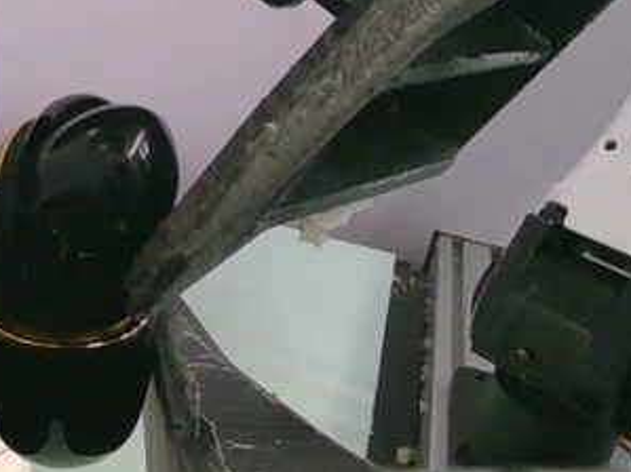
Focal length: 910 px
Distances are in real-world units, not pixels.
(1) distance point (269,26) and point (159,321)
No need to be exact.
Solution: The distance is about 65 centimeters.
(2) Compute the depth of point (269,26) in camera coordinates. No need to be exact.
Solution: Roughly 75 centimeters.
(3) Can you tell how far point (159,321) is from the camera? No need to be exact.
Solution: It's roughly 12 centimeters from the lens.
(4) distance from point (134,371) to point (81,428)? No need to be exact.
Solution: It's about 1 centimeter.
(5) Where along the depth axis is point (81,428), counting from the camera? No need to be exact.
Solution: Its depth is about 11 centimeters.
(6) Estimate how far from the lens point (446,239) is. No need to be exact.
Solution: 80 centimeters, roughly.
